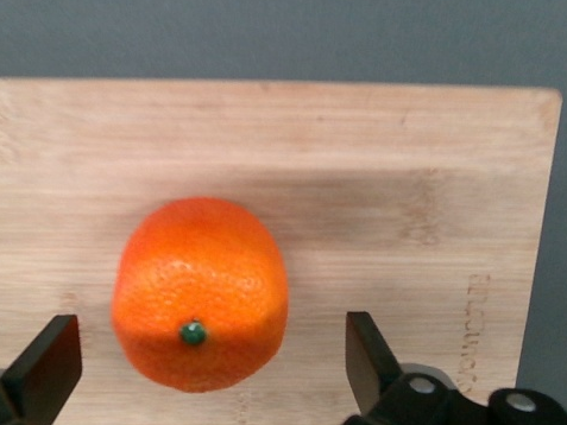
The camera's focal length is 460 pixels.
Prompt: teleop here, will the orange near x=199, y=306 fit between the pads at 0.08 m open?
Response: yes

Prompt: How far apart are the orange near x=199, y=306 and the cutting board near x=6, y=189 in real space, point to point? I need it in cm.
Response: 11.0 cm

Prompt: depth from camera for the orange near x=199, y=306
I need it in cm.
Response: 14.9 cm

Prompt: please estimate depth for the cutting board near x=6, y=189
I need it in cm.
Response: 20.1 cm

